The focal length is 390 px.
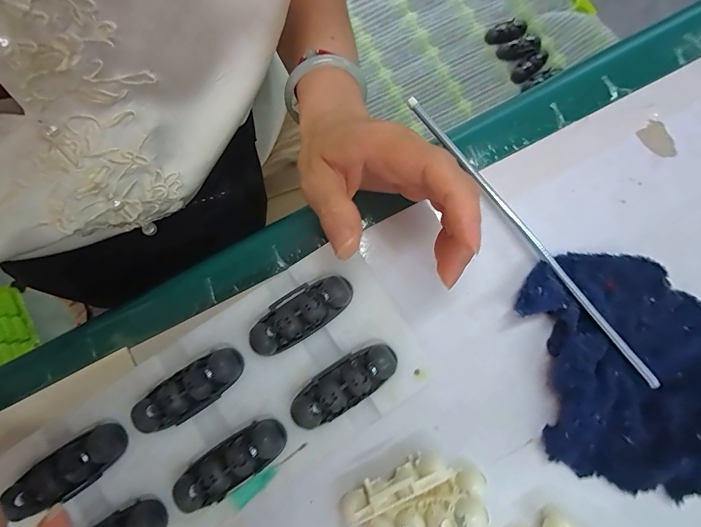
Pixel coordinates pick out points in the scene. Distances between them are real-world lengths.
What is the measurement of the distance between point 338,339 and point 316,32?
221 millimetres

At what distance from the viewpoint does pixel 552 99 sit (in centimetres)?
26.7

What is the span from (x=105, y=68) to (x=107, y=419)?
19.0cm

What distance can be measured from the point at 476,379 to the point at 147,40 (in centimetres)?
26.7

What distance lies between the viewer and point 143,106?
0.750 ft

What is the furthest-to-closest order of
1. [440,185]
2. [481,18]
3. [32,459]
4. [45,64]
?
[481,18], [32,459], [45,64], [440,185]

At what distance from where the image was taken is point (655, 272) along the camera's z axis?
0.223m

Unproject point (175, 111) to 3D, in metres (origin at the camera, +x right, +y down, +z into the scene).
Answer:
(-0.109, -0.094, 0.239)

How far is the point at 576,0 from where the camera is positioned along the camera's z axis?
1.828 ft

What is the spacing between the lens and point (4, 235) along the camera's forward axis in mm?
202

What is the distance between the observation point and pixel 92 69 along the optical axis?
0.201 meters

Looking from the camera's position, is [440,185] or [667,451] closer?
[440,185]

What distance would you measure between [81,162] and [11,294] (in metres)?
1.171

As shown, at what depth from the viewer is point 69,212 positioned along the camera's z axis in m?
0.219

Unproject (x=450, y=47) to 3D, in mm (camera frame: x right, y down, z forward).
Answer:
(144, -312, 558)

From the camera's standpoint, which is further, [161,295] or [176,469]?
[161,295]

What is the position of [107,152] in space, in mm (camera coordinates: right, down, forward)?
(-141, -65, 224)

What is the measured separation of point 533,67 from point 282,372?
0.540 m

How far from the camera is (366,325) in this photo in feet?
0.734

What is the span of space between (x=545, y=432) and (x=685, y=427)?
7.2cm

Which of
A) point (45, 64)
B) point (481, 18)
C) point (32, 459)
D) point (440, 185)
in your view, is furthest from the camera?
point (481, 18)

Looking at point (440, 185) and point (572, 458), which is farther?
point (572, 458)

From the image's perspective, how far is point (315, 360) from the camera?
220mm
